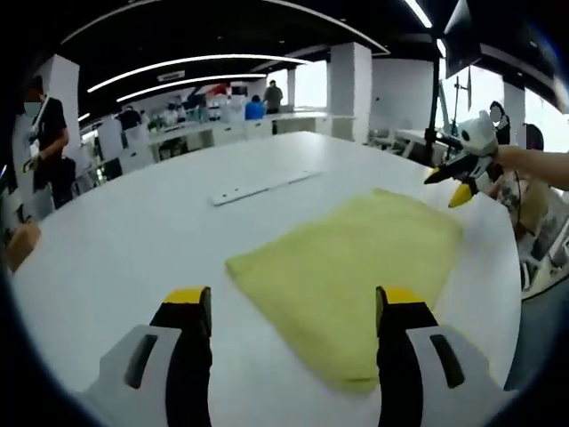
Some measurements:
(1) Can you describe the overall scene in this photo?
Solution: A gripper is held above a white table with a flat piece of cloth and a thin strip lying on it. Around the table is a busy open-plan room with people, desks and bright linear ceiling lights. Another hand-held gripper reaches in from the right.
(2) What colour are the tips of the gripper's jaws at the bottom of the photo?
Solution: Yellow
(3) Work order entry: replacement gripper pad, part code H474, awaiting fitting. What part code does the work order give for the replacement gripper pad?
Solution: The part code given is H474.
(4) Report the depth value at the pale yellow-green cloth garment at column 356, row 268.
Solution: 218 mm
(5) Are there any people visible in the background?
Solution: Yes, there are.
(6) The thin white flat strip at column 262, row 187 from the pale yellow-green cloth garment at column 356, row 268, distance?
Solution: 283 mm
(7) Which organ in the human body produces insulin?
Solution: The pancreas
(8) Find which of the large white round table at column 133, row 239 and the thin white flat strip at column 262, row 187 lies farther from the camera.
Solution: the thin white flat strip
